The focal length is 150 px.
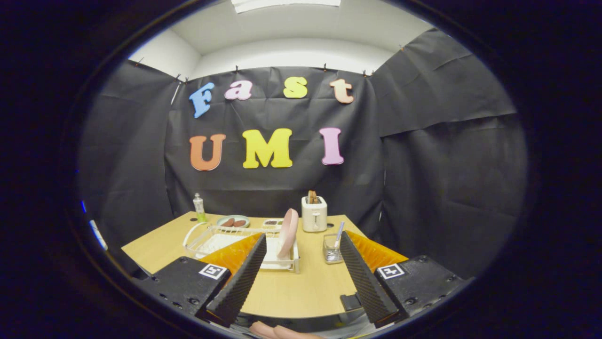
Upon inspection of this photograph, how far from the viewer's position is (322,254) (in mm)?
517

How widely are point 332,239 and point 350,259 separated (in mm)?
477

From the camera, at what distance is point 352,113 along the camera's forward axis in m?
1.05

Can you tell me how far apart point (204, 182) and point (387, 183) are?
1.41 meters

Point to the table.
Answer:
(282, 287)

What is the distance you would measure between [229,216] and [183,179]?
55.8cm

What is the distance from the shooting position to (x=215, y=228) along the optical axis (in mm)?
599

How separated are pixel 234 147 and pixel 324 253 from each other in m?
0.95

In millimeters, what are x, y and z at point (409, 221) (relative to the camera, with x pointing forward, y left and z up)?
(755, -670, -357)

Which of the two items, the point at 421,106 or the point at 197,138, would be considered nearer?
the point at 421,106

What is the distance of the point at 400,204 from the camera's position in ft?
2.89

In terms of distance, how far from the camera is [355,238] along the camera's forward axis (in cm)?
12.1

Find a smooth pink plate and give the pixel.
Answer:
[288, 233]

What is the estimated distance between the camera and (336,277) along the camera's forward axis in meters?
0.36

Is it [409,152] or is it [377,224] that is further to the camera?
[377,224]

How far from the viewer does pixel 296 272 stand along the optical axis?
389 millimetres

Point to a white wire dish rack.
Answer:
(221,238)

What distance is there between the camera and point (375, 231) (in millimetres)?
1133

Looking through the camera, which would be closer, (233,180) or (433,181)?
(433,181)

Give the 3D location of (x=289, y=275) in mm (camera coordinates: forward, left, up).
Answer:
(377, 49, -373)
